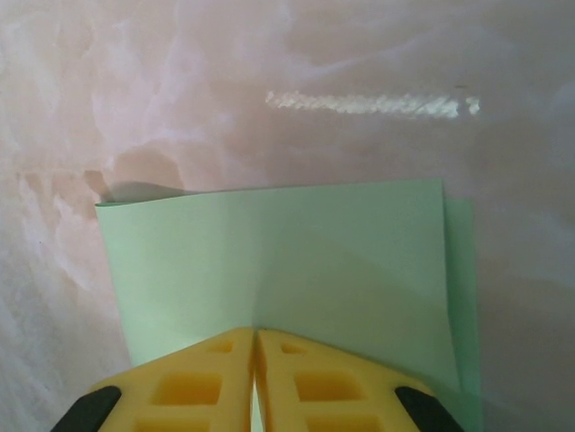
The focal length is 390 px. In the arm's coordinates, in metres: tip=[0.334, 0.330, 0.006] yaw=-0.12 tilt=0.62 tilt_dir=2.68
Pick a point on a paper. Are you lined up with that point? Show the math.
Paper: pixel (337, 253)
Spot straight below the gripper: (260, 345)
Error right in the picture ≈ 0.020 m
Error up in the picture ≈ 0.029 m
Picture right, in the arm's axes = (cos(yaw), sin(yaw)) = (cos(-0.12), sin(-0.12)) = (0.993, -0.120)
Picture up, in the arm's axes = (-sin(yaw), cos(yaw)) = (0.120, 0.993)
Move = error right × picture right + error up × picture up = 0.020 × (0.993, -0.120) + 0.029 × (0.120, 0.993) = (0.023, 0.026) m
New position = tip + move = (0.334, 0.330) + (0.023, 0.026) = (0.357, 0.356) m
Distance to move = √(0.023² + 0.026²) = 0.035 m
Lined up (within 0.02 m)? 0.035 ≥ 0.02, so no
